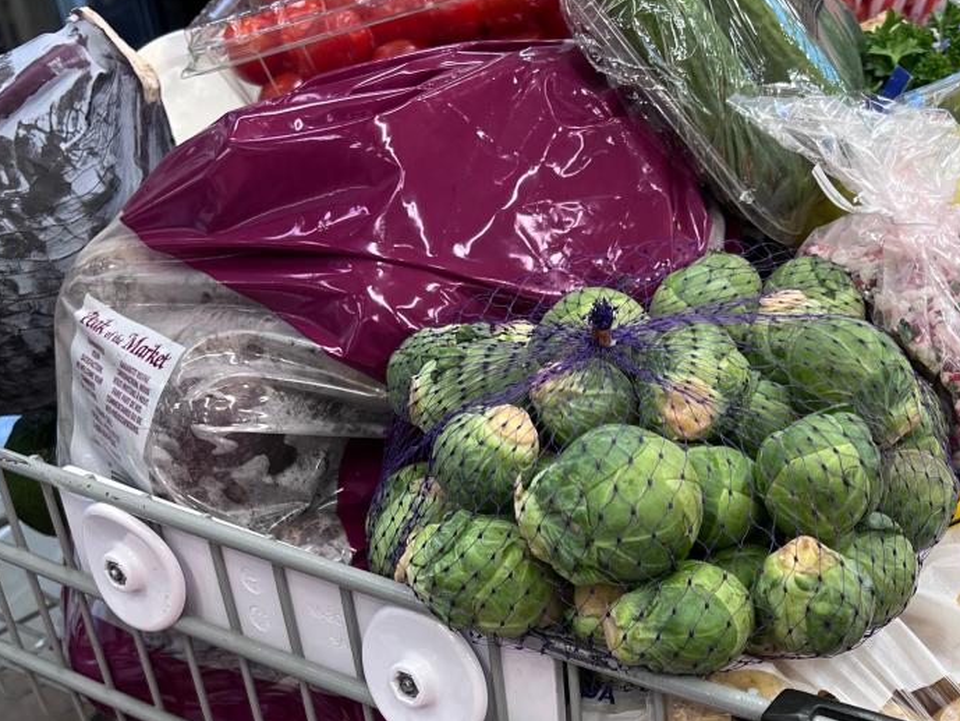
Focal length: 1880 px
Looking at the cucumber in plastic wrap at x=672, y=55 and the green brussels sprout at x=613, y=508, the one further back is the cucumber in plastic wrap.
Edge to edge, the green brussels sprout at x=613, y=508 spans 5 centimetres.
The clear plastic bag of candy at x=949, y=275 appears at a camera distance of 77 centimetres.
